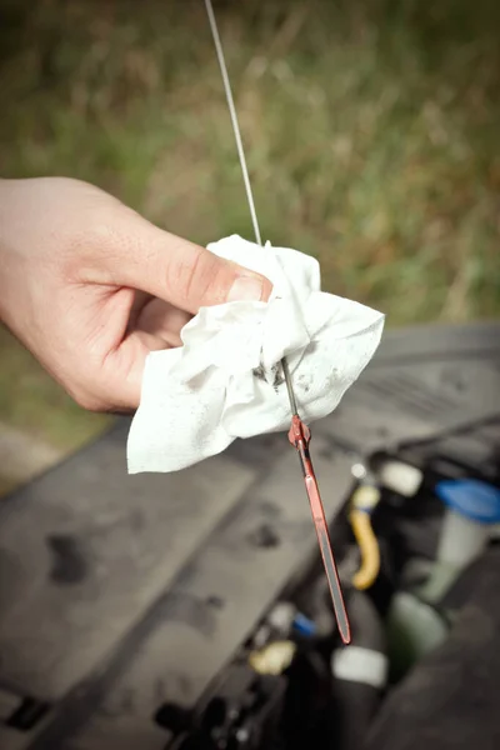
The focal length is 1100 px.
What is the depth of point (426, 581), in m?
0.710
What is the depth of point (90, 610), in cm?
59.8
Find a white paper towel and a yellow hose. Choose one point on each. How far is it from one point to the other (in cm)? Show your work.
White paper towel: at (250, 365), depth ≈ 46.7 cm
Yellow hose: at (365, 535), depth ≈ 67.5 cm
Offset in the image plane ≈ 12.5 cm
Depth offset = 67.5 - 46.7 = 20.8 cm
Total distance = √(offset in the image plane² + depth offset²) = √(12.5² + 20.8²) = 24.3 cm
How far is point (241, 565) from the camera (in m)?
0.633
